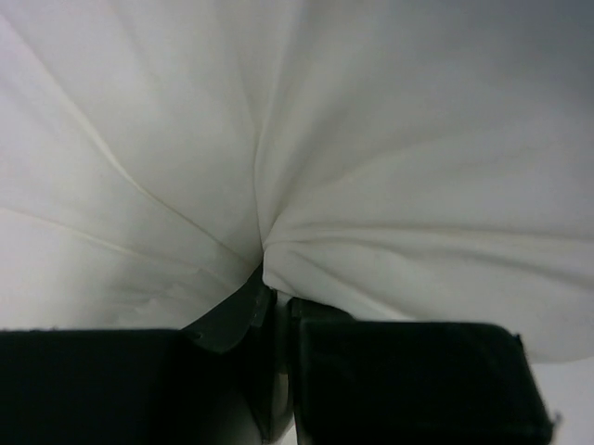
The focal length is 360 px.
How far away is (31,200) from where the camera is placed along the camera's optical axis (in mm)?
186

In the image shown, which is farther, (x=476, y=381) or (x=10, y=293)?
(x=10, y=293)

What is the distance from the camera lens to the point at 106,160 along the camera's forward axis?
18.6 centimetres

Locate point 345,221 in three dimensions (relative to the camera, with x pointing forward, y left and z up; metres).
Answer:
(0.180, -0.023, 0.003)

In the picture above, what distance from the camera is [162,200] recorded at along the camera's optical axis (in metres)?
0.192

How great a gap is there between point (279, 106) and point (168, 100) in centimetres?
5.7

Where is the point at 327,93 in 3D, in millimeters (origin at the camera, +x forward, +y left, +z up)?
(174, -13, 65)

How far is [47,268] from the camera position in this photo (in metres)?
0.192

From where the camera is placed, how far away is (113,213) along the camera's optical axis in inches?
7.48

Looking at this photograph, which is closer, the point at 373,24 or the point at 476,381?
the point at 476,381

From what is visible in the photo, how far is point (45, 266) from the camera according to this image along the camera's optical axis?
0.628 ft

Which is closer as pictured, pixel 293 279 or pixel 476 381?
pixel 476 381

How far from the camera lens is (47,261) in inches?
7.55

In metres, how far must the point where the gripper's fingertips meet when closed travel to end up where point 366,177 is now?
0.066

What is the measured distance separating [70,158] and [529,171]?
9.38 inches

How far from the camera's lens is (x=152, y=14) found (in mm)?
173

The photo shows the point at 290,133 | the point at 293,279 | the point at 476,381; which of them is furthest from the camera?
the point at 290,133

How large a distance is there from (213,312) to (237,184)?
0.110 meters

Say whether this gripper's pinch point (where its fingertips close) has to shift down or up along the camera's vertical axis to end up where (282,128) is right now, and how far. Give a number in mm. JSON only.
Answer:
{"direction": "up", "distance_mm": 65}

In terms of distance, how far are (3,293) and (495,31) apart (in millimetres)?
285

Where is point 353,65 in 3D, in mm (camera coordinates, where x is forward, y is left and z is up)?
(172, -26, 78)

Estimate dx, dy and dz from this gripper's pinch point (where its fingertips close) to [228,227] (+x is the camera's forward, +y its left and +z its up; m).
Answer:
(0.046, 0.032, 0.016)

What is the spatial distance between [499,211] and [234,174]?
14.0 centimetres

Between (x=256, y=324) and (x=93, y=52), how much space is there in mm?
168

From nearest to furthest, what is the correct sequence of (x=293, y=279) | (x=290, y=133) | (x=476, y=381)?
(x=476, y=381) → (x=293, y=279) → (x=290, y=133)

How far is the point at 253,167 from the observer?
188mm

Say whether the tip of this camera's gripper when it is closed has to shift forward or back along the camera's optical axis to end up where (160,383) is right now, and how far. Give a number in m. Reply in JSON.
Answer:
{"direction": "back", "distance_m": 0.111}
